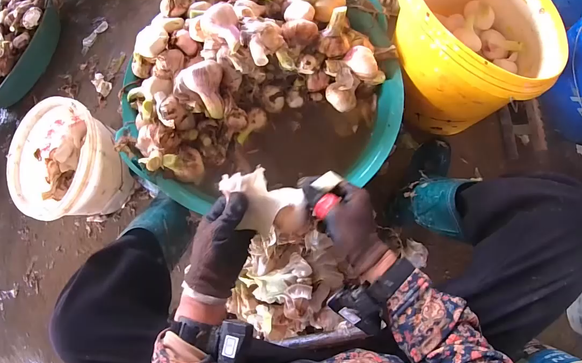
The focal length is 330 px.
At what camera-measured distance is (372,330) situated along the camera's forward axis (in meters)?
0.356

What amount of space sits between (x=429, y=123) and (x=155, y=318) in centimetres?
64.9

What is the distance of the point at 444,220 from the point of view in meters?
0.486

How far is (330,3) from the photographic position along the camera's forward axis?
0.543 metres

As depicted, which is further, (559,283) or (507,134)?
(507,134)

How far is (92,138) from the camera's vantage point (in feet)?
1.753

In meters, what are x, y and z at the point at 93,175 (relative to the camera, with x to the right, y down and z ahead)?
(-0.373, -0.023, 0.550)

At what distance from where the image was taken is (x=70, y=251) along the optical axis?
0.742m

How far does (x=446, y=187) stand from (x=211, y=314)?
0.384 meters

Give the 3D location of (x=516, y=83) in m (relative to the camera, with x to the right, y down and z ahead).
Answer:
(0.329, -0.156, 0.389)

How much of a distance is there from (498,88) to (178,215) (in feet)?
1.835

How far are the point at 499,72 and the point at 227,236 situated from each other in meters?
0.428

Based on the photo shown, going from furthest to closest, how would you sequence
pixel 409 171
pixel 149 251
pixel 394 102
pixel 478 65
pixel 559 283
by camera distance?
pixel 409 171 > pixel 394 102 > pixel 149 251 > pixel 478 65 > pixel 559 283

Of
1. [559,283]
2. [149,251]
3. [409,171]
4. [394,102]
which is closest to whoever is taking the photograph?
[559,283]

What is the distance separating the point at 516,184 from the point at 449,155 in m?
0.312

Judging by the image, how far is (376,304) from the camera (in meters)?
0.348

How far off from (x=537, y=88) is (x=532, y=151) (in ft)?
1.209

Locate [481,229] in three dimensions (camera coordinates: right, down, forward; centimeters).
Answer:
(27.0, 5.9, 40.9)

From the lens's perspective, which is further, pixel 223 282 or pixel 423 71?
pixel 423 71

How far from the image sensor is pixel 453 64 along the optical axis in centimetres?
42.1

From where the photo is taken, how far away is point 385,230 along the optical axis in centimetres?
69.1

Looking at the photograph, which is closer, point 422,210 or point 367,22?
point 422,210

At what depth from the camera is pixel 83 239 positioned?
0.740 m
